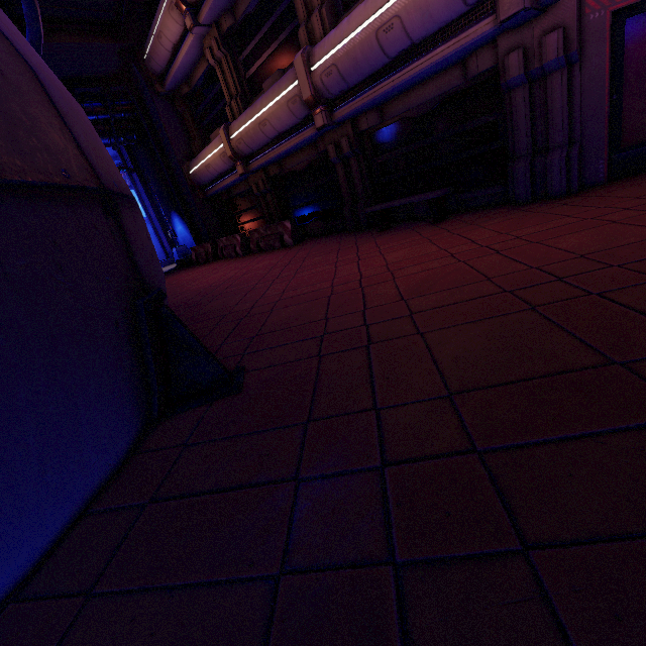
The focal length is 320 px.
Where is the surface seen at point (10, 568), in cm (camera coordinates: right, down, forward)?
(-144, 113, 149)

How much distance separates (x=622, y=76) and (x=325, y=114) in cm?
598

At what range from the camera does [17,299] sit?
58.4 inches

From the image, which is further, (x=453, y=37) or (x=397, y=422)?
(x=453, y=37)

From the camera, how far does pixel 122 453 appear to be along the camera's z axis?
2199 millimetres

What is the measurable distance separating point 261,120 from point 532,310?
10532mm

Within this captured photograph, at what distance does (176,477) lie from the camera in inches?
76.1

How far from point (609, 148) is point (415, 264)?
461 centimetres

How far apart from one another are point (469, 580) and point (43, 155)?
2799 mm

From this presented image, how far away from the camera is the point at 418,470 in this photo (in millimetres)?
1490

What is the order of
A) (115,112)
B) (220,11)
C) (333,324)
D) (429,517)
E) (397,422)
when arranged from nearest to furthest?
(429,517) → (397,422) → (333,324) → (220,11) → (115,112)

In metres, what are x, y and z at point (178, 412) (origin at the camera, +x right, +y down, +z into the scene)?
(-1.19, 0.73, 2.64)

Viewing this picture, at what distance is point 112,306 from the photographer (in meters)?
2.07

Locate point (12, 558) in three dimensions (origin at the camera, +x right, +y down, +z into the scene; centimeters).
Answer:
(-142, 108, 148)

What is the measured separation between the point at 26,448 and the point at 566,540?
2239 mm

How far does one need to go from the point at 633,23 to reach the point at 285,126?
7.85 meters

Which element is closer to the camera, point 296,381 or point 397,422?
point 397,422

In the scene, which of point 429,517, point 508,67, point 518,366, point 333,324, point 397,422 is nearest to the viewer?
point 429,517

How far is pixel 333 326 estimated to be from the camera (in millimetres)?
3412

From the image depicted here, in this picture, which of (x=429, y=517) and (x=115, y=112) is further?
(x=115, y=112)

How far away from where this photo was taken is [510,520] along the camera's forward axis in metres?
1.18

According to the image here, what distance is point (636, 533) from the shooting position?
104 cm

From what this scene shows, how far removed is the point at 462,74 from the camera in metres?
6.70
